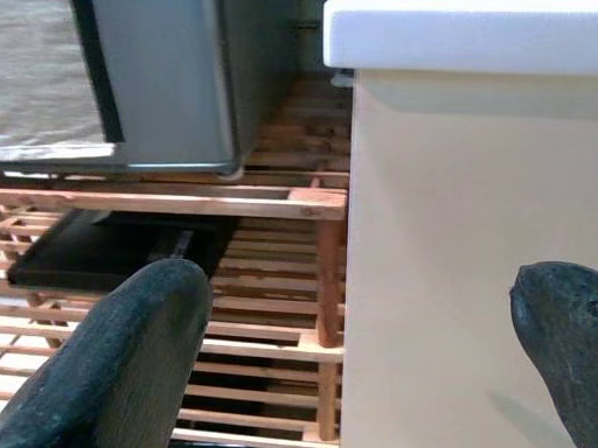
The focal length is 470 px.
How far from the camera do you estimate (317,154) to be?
0.505 meters

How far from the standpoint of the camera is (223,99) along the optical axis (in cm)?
40.2

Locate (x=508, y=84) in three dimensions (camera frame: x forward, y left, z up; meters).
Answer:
(0.292, -0.132, 0.088)

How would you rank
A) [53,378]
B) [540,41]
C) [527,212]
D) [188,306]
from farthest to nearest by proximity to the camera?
1. [527,212]
2. [540,41]
3. [188,306]
4. [53,378]

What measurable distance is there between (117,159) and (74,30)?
4.28 inches

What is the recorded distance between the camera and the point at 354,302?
1.407ft

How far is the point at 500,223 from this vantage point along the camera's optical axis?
0.351 meters

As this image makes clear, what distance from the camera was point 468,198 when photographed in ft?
1.136

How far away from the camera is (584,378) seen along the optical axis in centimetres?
7.5

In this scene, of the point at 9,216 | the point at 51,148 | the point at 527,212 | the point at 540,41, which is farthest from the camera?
the point at 9,216

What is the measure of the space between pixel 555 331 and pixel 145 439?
72mm

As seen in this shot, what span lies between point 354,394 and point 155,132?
0.335 metres

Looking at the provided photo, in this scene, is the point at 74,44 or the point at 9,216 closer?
the point at 74,44

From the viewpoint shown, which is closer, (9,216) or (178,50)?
(178,50)

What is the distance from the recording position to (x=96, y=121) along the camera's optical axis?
425 millimetres

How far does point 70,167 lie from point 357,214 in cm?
27.5

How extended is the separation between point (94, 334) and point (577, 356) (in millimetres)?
77

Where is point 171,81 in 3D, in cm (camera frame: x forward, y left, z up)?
(39.8, 10.5, 11.8)

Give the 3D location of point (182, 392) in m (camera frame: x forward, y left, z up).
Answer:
(0.090, 0.022, -0.032)

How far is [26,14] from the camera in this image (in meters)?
0.389

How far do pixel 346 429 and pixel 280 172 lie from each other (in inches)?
12.17

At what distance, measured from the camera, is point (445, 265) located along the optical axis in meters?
0.382

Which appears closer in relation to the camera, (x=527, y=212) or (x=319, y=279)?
(x=527, y=212)
